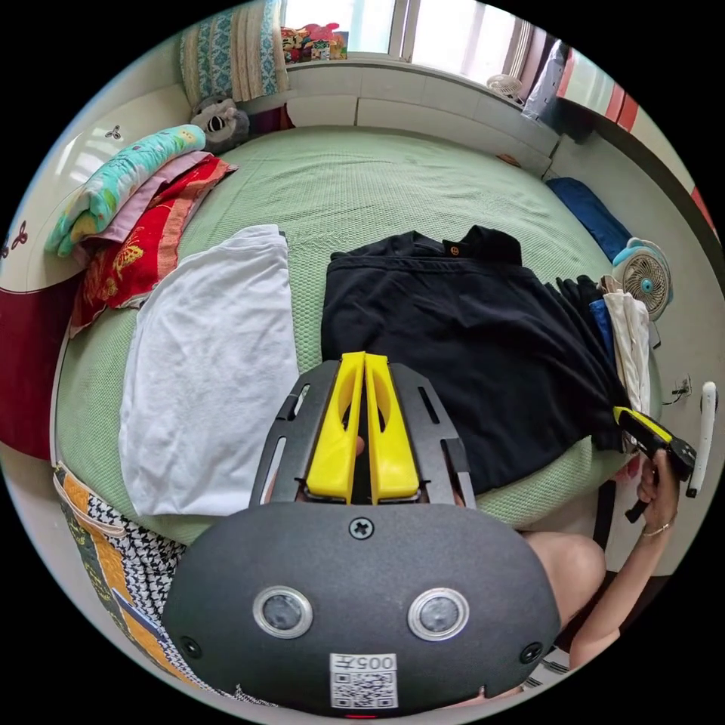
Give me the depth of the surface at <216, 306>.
24.4 centimeters.
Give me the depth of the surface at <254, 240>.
25.7 centimeters.
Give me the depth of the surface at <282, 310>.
25.2 centimeters.
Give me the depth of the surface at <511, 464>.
23.9 centimeters.
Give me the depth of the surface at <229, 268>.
25.0 centimeters.
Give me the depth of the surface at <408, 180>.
47.7 centimeters.
